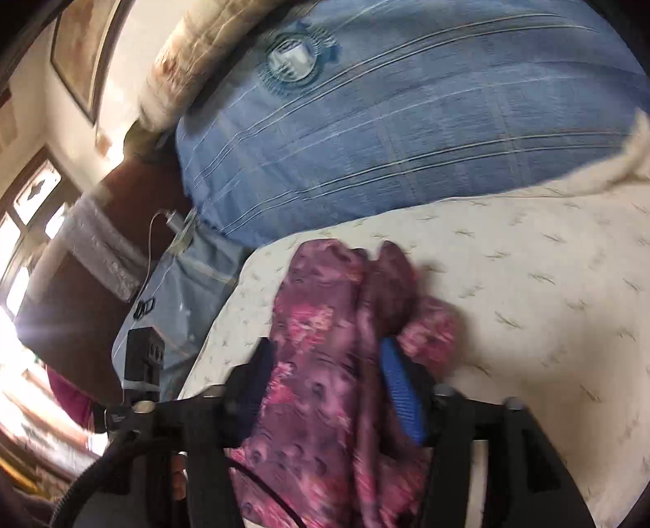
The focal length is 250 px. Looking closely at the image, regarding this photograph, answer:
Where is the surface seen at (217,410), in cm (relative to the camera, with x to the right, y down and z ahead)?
(-3.4, 4.6, 6.5)

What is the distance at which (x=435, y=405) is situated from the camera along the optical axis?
6.7cm

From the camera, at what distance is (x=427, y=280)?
27.0 centimetres

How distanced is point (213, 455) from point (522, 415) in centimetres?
9.3

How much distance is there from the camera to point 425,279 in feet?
0.892

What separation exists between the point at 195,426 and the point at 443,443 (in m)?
0.071

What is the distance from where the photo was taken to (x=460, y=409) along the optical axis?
61 millimetres

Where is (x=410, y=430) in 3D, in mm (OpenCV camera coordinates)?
(28, 53, 65)

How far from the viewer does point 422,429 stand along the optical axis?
59 mm

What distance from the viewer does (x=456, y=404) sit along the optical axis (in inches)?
2.50

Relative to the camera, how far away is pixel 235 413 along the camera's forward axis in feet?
0.218

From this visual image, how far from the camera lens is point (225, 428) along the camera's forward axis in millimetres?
63

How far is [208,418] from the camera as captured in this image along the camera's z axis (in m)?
0.060

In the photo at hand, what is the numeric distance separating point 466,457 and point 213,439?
0.225 ft

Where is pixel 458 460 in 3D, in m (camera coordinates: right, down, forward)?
(0.034, 0.049, 0.043)
